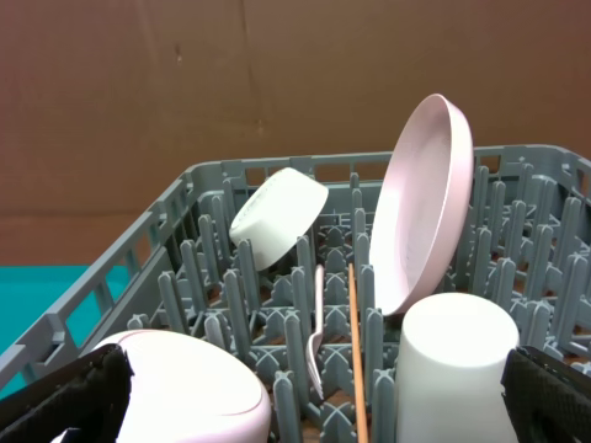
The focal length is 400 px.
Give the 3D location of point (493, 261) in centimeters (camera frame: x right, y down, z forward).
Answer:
(22.3, 4.5, 43.8)

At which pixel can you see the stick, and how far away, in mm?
[356, 357], 306 mm

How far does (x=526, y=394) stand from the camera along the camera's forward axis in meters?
0.083

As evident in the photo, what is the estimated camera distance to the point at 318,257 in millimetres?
450

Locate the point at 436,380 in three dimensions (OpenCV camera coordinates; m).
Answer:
(0.066, 0.075, 0.184)

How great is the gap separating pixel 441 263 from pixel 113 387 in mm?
204

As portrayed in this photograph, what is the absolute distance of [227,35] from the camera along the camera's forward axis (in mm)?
543

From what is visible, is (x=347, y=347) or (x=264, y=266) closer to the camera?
(x=347, y=347)

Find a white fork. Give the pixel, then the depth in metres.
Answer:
(319, 323), 0.339 metres

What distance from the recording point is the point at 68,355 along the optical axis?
27.9 centimetres

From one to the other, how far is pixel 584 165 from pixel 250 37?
17.36 inches

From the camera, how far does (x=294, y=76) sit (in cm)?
55.4

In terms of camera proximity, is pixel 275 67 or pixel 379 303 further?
pixel 275 67

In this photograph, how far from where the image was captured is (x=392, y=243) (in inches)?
14.92

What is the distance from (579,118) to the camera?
1.701 ft

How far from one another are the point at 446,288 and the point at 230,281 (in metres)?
0.204

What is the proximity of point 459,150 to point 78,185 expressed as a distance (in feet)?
2.110

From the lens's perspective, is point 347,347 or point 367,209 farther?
point 367,209

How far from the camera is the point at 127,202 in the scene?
68.7cm
